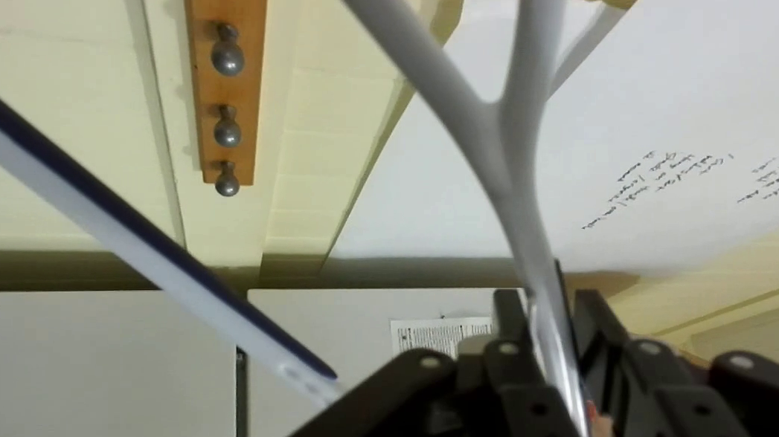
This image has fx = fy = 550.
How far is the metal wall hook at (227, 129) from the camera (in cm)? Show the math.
Actual size: about 3.1 cm
Opposite edges: (227, 105), (227, 147)
Size in pixels = 147 - 105 = 42 px
Distance = focal length * actual size / size in pixels = 550 * 3.1 / 42 = 40.6 cm
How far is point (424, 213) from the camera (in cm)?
67.5
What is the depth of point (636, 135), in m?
0.558
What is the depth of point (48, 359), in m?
0.608
